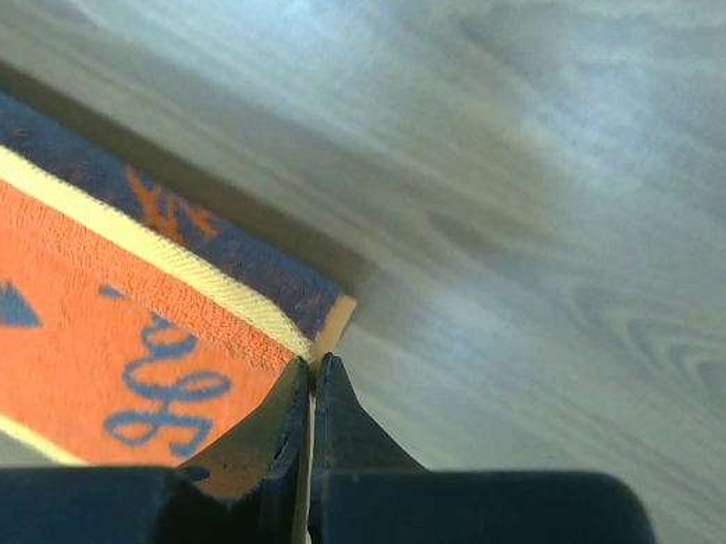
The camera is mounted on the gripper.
depth check: the point at (526, 98) beyond the point at (415, 313)? (yes/no) -> No
Tell which is farther away: the point at (352, 270) or the point at (557, 86). -> the point at (352, 270)
I'd like to know which is nearer the camera: the point at (601, 349) or the point at (166, 418). -> Looks like the point at (601, 349).
What's the depth to the point at (109, 302)? Give it in millimeters. -> It's about 222 millimeters away.
How far is the point at (109, 302) from the point at (415, 313)? Give it in millimeters. -> I'd say 125 millimeters.
Give me the direct distance from the point at (601, 349) to the point at (166, 418). Give it in millimeters. -> Roughly 183 millimeters in a straight line.
